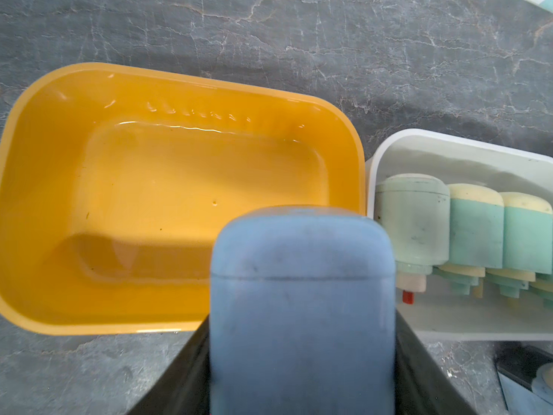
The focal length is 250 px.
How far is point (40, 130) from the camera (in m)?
0.171
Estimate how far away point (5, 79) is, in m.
0.214
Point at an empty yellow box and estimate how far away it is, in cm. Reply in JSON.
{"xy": [13, 236], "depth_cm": 15.8}
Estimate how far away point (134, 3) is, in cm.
24.8
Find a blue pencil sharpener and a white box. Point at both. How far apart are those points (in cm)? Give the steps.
Blue pencil sharpener: pixel (302, 277), depth ≈ 6.7 cm
White box: pixel (440, 139), depth ≈ 22.9 cm
Offset in the image plane ≈ 14.1 cm
Depth offset = 22.9 - 6.7 = 16.2 cm
Distance = √(offset in the image plane² + depth offset²) = √(14.1² + 16.2²) = 21.5 cm
